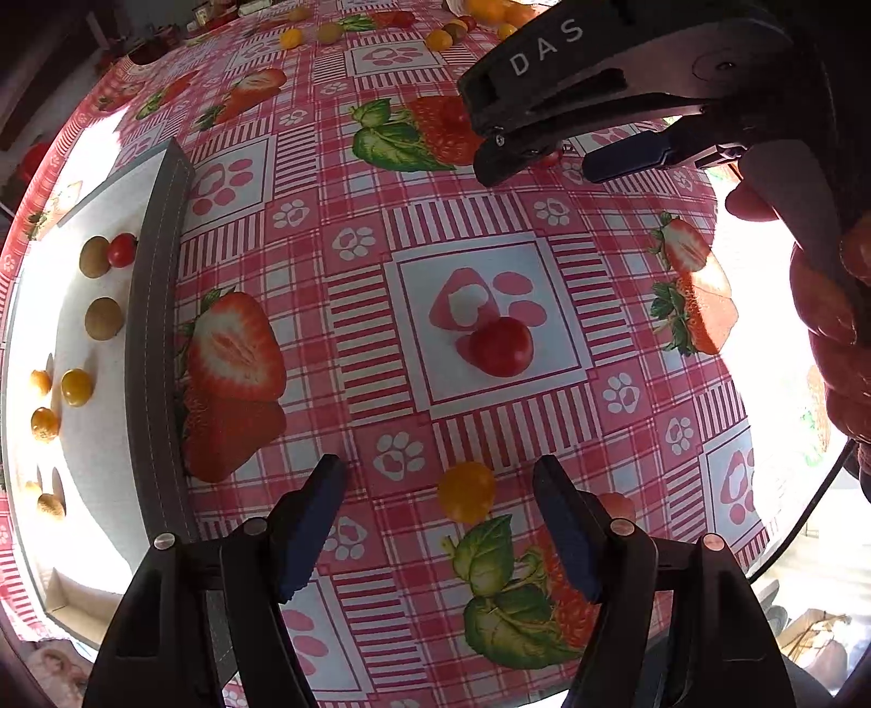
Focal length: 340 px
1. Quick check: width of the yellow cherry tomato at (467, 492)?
About 0.020 m
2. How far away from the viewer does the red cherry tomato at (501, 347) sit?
About 0.117 m
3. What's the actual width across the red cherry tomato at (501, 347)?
About 0.024 m
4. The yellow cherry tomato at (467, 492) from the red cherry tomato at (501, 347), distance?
About 0.052 m
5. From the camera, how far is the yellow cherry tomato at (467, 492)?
About 0.109 m
